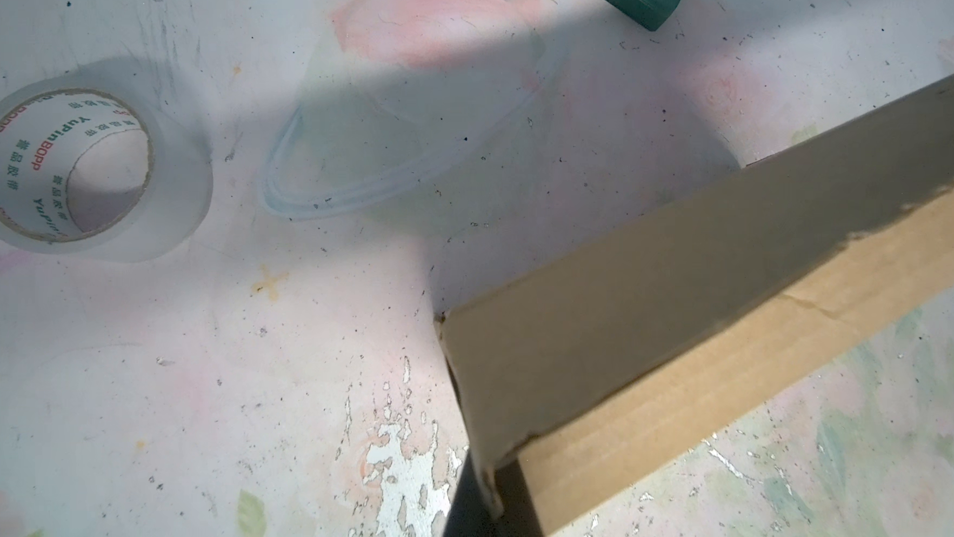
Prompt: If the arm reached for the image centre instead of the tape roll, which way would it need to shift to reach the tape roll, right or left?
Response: left

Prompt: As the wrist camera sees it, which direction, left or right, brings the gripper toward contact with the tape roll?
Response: left

